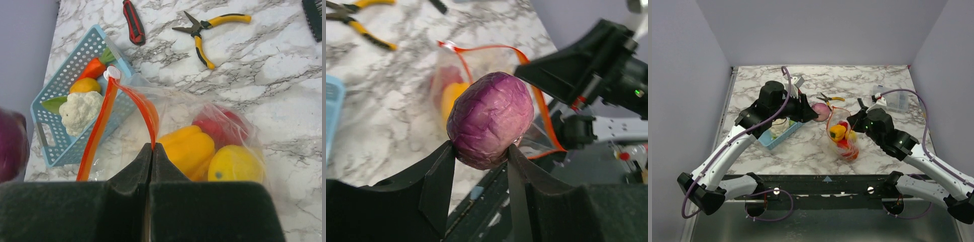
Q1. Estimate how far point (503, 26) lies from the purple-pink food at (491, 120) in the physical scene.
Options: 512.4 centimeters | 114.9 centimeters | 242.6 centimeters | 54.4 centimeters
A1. 54.4 centimeters

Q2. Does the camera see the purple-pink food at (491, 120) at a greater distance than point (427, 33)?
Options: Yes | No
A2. No

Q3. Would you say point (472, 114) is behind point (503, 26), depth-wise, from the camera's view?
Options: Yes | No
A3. No

